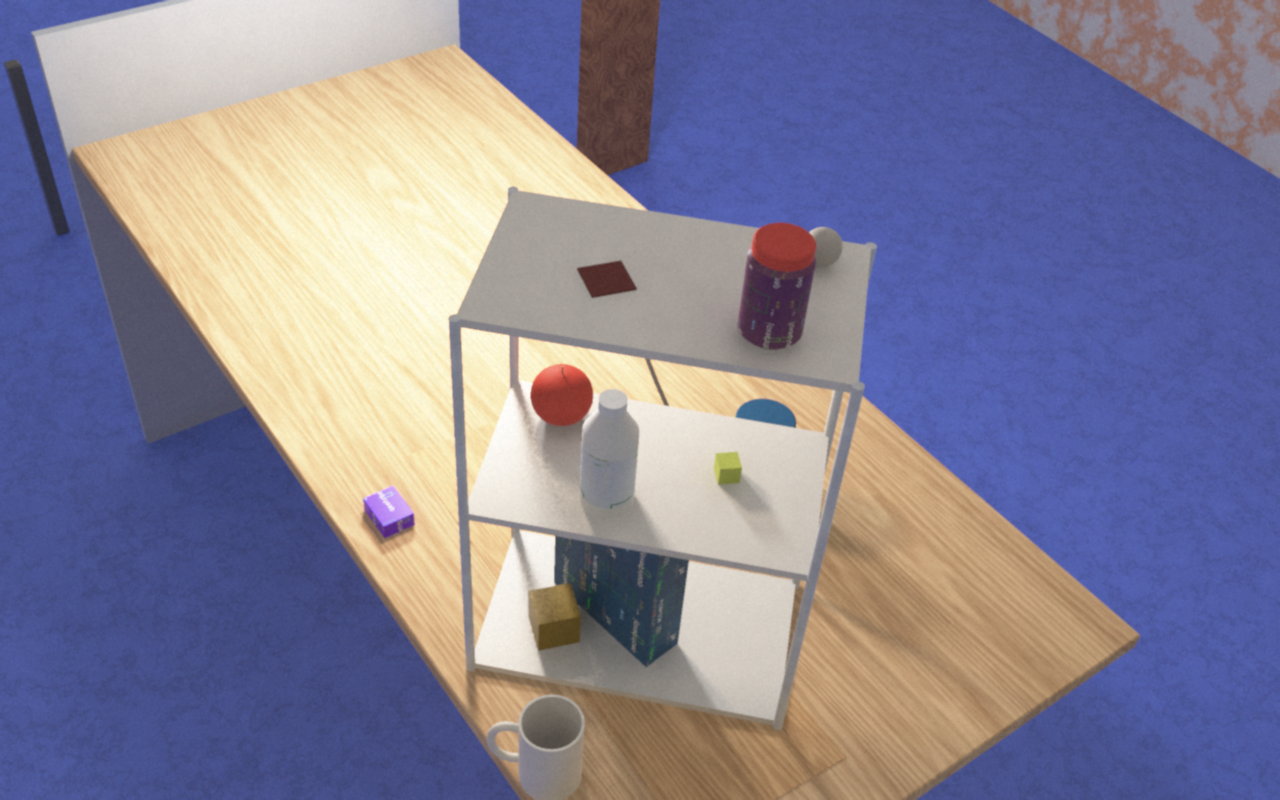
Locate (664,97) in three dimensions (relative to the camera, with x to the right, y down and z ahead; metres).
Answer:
(0.076, -0.937, 4.070)

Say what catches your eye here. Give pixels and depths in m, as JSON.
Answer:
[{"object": "mug", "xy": [546, 732], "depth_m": 1.509}, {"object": "cube", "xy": [727, 468], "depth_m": 1.450}]

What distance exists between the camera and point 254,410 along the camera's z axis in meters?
1.915

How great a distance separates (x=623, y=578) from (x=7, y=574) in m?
1.618

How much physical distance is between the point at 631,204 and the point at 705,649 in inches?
38.26

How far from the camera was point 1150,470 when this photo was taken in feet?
9.848

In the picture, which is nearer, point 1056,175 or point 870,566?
point 870,566

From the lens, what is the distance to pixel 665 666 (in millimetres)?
1612

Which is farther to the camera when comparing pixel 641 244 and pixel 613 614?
pixel 613 614

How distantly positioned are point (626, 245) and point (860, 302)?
0.789 ft

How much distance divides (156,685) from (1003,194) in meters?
2.624

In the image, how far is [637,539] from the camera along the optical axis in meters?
1.400

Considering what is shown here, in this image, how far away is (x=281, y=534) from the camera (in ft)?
8.888

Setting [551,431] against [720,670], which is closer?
[551,431]

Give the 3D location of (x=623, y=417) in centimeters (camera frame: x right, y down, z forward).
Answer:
(-1.7, 1.8, 134.6)

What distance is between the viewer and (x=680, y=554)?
1.394 meters

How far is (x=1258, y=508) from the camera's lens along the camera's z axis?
2.934m

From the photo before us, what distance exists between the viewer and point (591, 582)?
1616mm
